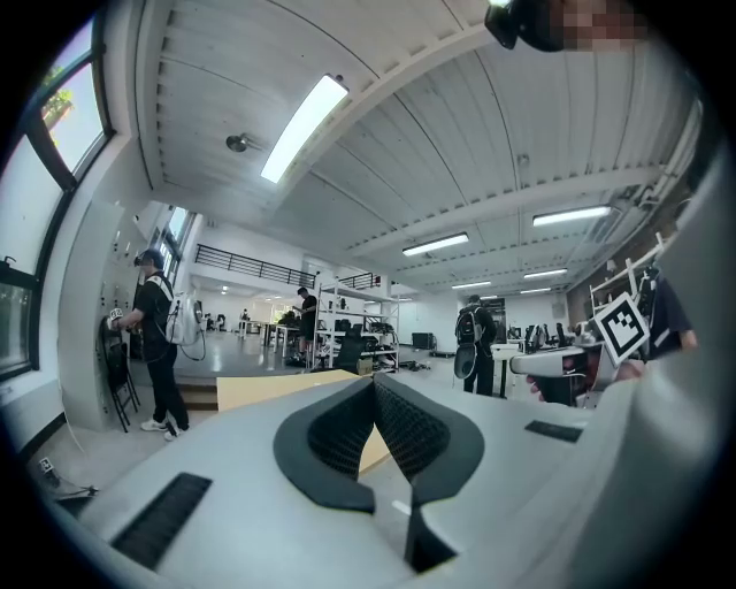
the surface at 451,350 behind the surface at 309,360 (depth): 2.31 meters
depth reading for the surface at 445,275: 5.13 meters
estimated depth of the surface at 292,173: 1.59 meters
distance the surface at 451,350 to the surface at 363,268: 4.12 meters
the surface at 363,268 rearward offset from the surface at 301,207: 1.80 meters
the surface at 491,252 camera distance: 3.41 meters
